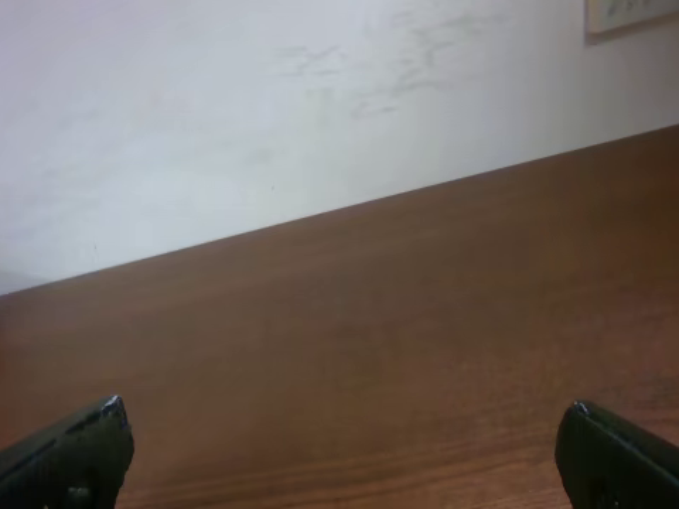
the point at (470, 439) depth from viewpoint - 27.9 cm.
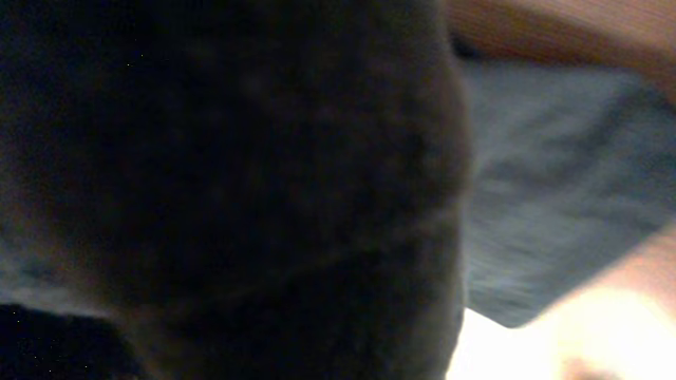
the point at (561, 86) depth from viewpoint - 18.3 cm.
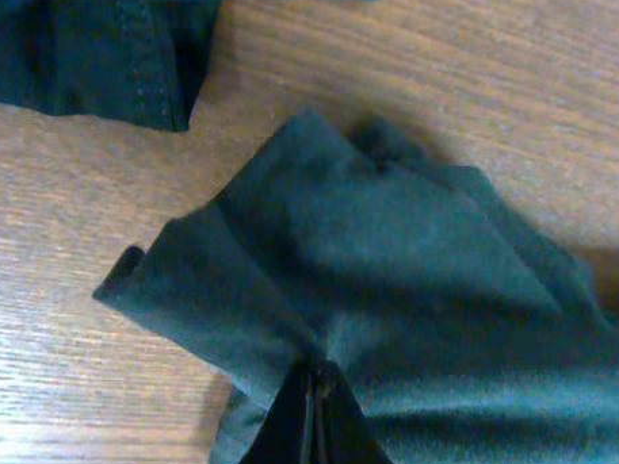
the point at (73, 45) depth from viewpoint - 12.1 cm.
